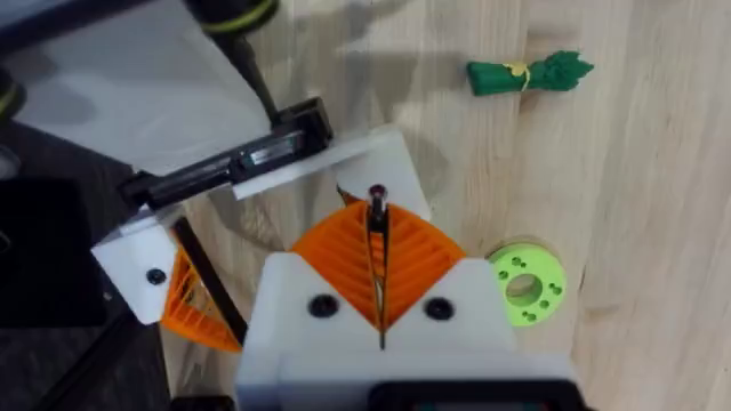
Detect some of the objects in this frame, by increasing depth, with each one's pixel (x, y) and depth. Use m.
1. green bundled cable tie: [562, 71]; 0.358 m
2. lime green plastic ring: [531, 280]; 0.437 m

